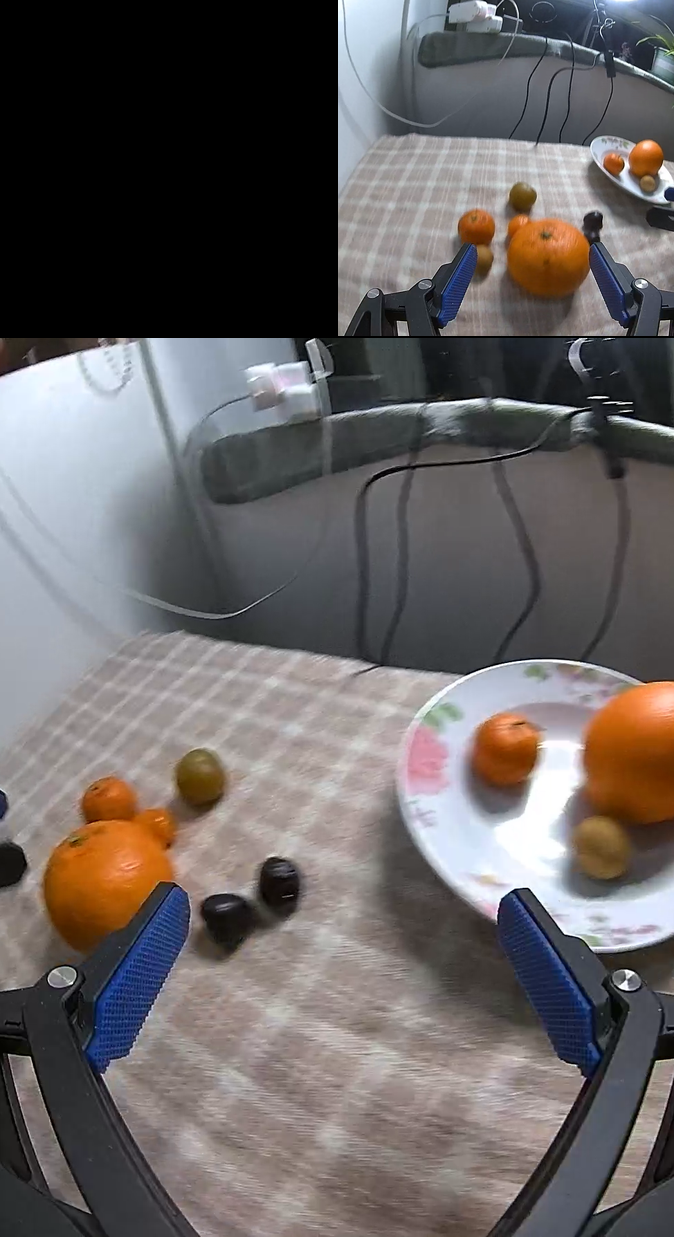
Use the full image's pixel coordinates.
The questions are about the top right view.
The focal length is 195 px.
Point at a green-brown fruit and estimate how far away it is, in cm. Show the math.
Location: (522, 196)
Opposite edges: (511, 189), (533, 205)
Span in pixels = √((533 - 511)² + (205 - 189)²) = 27 px
Physical span ≈ 3.2 cm
Distance from the camera = focal length × physical span / span in pixels = 195 × 3.2 / 27 = 23.1 cm
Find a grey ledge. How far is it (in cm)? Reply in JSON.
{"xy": [503, 47], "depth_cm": 32.1}
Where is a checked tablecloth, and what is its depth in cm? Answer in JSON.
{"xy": [411, 180], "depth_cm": 23.2}
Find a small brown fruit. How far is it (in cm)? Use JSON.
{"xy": [483, 258], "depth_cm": 16.5}
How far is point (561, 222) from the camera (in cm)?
17.0
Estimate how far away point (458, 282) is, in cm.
8.2
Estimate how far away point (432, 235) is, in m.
0.19
